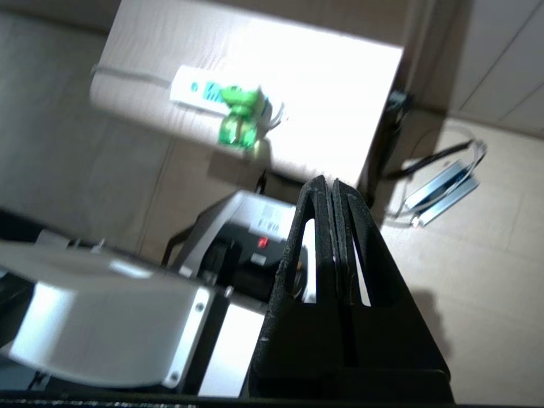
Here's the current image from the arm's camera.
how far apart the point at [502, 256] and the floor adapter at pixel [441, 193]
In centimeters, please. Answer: 27.5 centimeters
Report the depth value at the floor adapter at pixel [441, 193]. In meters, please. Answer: 1.171 meters
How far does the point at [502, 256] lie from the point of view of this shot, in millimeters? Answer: 1118 millimeters
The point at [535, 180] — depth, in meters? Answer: 1.066 meters
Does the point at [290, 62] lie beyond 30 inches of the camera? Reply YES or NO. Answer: NO
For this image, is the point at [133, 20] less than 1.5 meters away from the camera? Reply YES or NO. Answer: YES
